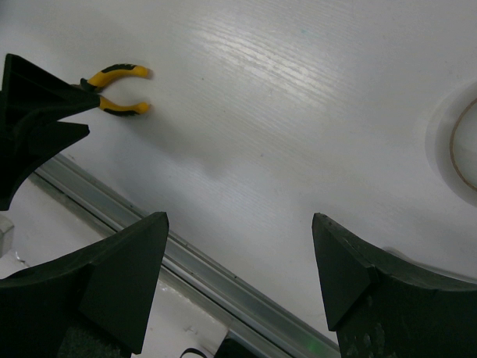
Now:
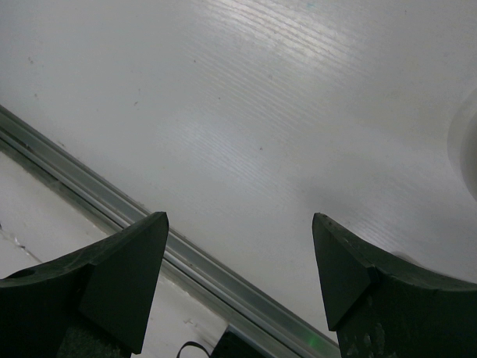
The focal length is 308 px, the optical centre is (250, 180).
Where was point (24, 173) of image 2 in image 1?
[32, 186]
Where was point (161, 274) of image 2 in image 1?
[163, 280]
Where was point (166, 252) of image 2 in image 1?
[168, 260]
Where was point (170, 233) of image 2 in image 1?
[172, 239]
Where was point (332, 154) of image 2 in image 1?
[325, 158]
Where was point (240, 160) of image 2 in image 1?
[243, 167]
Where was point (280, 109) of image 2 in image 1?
[279, 120]
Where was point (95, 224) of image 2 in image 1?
[99, 234]
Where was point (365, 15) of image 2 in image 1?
[351, 39]
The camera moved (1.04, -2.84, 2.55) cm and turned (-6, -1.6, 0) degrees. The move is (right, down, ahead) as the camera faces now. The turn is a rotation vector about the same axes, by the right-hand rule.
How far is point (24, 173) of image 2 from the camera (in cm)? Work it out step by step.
In image 1: (32, 186)
Lens distortion: small
With the camera's turn undone = (32, 186) rotated by (6, 1.6, 0) degrees = (44, 154)
Parallax in x = 44 − 24 = 20 px
Pixels from centre = 44 − 250 = -206 px
Depth = (focal length × move right − pixels from centre × move ahead) ÷ parallax = (308 × 1.04 − (-206) × 2.55) ÷ 20 = (320.32 − (-525.3)) ÷ 20 = 845.62 ÷ 20 = 42.3 cm
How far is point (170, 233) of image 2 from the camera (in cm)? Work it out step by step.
In image 1: (172, 239)
Lens distortion: small
With the camera's turn undone = (172, 239) rotated by (6, 1.6, 0) degrees = (182, 206)
Parallax in y = 206 − 233 = -27 px
Pixels from centre = 206 − 180 = 26 px
Depth = (focal length × move down − pixels from centre × move ahead) ÷ parallax = (308 × (-2.84) − 26 × 2.55) ÷ (-27) = (-874.72 − 66.3) ÷ (-27) = -941.02 ÷ (-27) = 34.9 cm
